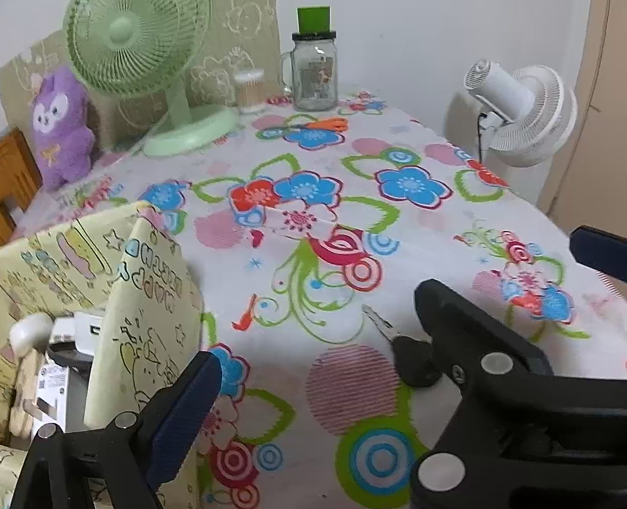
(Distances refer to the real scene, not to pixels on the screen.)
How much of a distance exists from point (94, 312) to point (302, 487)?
0.19 m

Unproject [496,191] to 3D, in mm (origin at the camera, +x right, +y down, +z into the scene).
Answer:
(208, -75, 311)

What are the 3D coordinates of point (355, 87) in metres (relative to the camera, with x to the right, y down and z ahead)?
(0.083, -0.357, 0.603)

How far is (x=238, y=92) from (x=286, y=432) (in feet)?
1.75

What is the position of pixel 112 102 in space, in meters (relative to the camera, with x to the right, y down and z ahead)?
(-0.394, -0.294, 0.466)

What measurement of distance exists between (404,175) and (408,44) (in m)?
0.47

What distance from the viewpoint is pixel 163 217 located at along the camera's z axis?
1.029 ft

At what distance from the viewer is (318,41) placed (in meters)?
0.41

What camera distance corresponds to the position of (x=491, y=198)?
0.992ft

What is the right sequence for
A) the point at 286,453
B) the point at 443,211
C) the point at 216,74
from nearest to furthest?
the point at 286,453 < the point at 443,211 < the point at 216,74

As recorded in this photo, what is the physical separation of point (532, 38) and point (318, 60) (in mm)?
742

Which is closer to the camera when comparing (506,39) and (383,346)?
(383,346)

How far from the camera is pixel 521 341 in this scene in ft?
0.19

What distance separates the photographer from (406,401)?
16.6 centimetres

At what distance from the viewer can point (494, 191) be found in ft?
1.02

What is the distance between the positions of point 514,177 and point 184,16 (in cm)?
117.2

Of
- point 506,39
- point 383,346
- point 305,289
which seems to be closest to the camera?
point 383,346

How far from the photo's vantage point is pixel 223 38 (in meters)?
0.47

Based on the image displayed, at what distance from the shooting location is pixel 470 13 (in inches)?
21.21

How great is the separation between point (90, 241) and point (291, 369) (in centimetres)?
15.4

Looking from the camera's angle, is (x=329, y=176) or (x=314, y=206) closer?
(x=314, y=206)

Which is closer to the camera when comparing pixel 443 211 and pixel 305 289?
pixel 305 289

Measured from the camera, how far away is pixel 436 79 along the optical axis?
66.2 cm
